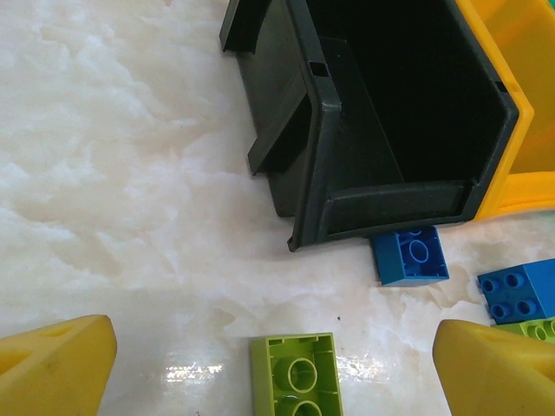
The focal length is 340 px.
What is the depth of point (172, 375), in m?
0.141
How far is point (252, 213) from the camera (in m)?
0.185
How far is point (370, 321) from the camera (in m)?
0.185
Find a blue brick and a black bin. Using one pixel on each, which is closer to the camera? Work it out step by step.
Blue brick: pixel (409, 256), depth ≈ 18.5 cm
Black bin: pixel (384, 110), depth ≈ 24.4 cm
Comparison: 18.5 < 24.4
Answer: blue brick
